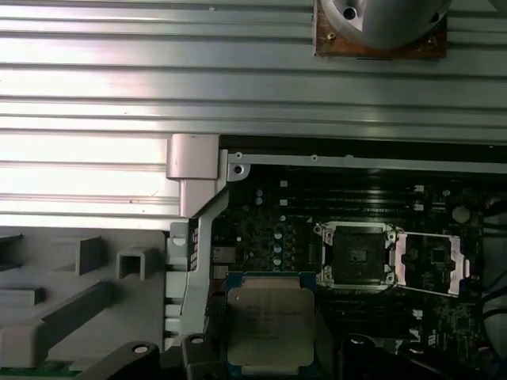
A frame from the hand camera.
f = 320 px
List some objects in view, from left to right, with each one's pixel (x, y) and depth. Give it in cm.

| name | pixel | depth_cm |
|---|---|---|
| black computer motherboard | [270, 219] | 35.3 |
| brown wooden block | [327, 42] | 37.3 |
| silver metal dome | [372, 24] | 33.4 |

